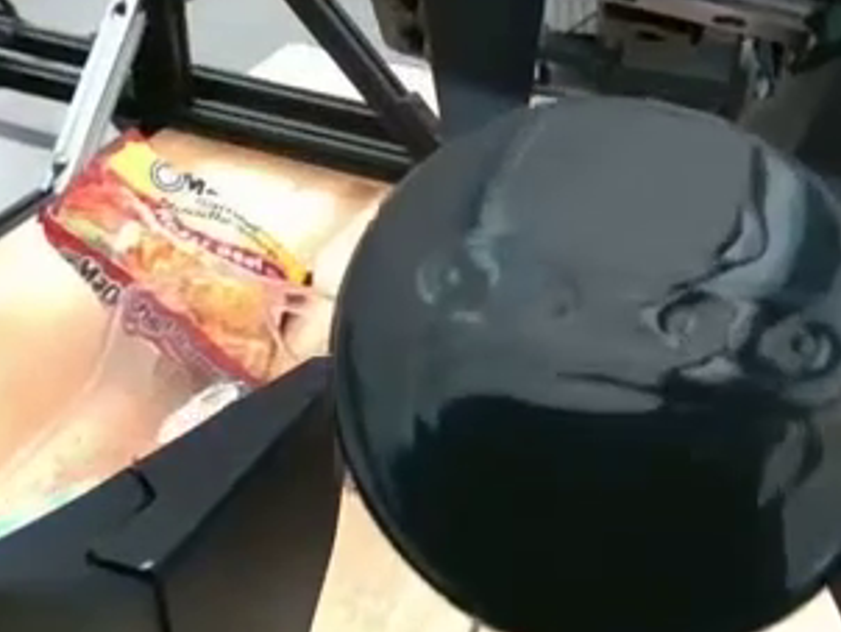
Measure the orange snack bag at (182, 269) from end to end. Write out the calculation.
Real span ≈ 13.0 cm
Endpoints: (76, 178), (279, 352)
Apparent span = √((279 − 76)² + (352 − 178)²) = 267 px
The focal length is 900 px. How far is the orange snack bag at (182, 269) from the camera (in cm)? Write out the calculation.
Distance = focal length × real span ÷ apparent span = 900 × 13.0 ÷ 267 = 43.8 cm
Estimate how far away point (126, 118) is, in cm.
65.4
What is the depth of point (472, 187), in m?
0.08
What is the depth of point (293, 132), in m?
0.65
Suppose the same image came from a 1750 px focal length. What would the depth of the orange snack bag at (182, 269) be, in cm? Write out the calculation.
Distance = focal length × real span ÷ apparent span = 1750 × 13.0 ÷ 267 = 85.2 cm
